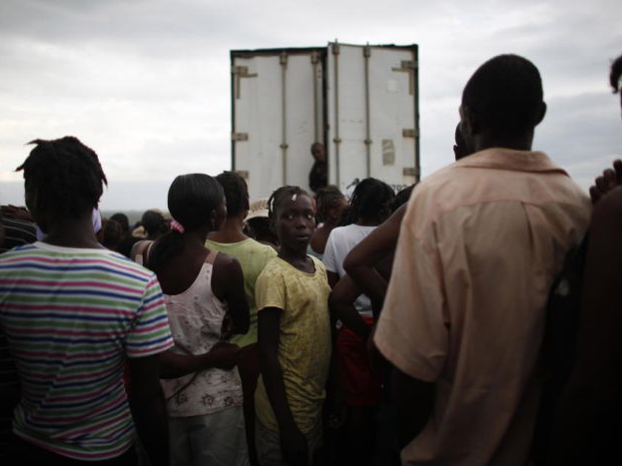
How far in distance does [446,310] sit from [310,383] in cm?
136

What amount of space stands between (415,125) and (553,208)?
6871 millimetres

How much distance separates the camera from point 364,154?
314 inches

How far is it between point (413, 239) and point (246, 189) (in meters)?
2.19

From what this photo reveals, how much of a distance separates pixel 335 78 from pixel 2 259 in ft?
21.9

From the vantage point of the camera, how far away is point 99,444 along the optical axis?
1.75 m

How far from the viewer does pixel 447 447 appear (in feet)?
5.11

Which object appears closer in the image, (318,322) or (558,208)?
(558,208)

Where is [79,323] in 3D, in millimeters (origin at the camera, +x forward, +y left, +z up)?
(1649, 709, -278)

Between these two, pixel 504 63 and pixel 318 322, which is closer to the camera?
pixel 504 63

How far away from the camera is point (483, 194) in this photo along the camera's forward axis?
4.91 ft

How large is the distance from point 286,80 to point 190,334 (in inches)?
241

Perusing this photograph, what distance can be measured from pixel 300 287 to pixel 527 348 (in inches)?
55.3

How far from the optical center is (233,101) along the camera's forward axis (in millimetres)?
7865

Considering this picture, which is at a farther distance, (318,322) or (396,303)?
(318,322)

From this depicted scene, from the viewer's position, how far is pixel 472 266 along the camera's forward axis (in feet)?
4.80

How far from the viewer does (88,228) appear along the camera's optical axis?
1803mm

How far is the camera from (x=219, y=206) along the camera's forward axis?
269 cm

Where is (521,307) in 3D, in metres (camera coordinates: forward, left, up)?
(1.46, -0.57, -0.20)

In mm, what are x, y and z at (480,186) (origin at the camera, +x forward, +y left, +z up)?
(1508, -477, 132)

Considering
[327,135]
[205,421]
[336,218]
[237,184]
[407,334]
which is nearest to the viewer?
[407,334]

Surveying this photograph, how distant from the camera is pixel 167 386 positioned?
2521 mm

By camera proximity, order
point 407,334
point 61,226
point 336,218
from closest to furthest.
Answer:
point 407,334, point 61,226, point 336,218
